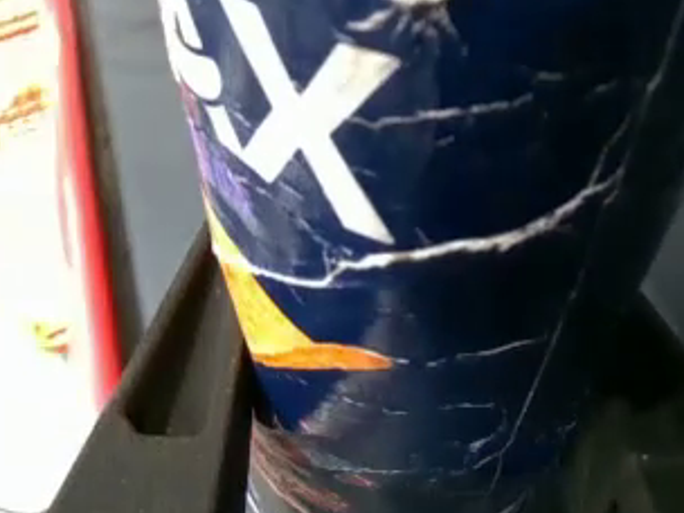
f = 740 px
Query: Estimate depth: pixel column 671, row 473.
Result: 7.9 centimeters
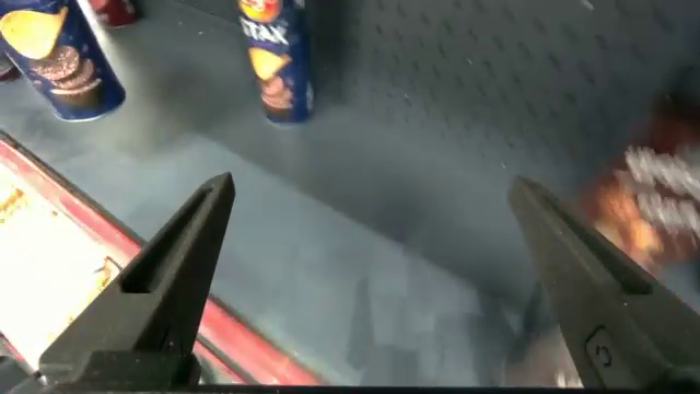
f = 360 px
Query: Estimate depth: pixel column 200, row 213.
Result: 10.0 centimeters
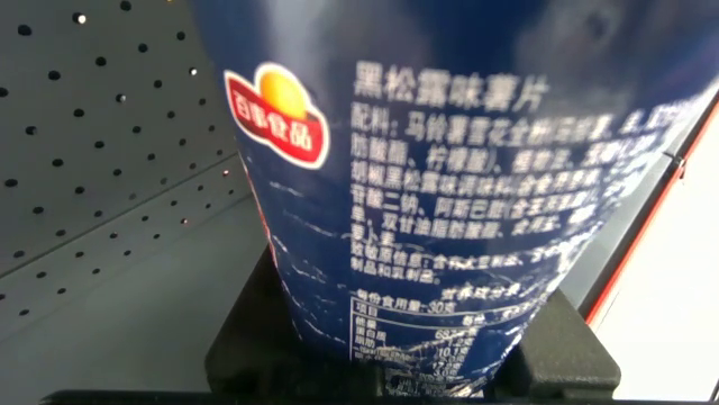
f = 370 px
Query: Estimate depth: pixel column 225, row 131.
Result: 29.7 centimeters
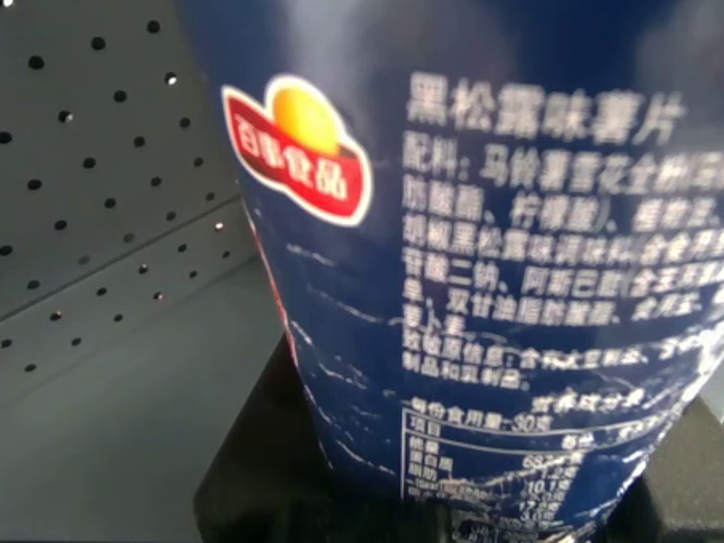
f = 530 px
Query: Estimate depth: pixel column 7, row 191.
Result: 24.4 centimeters
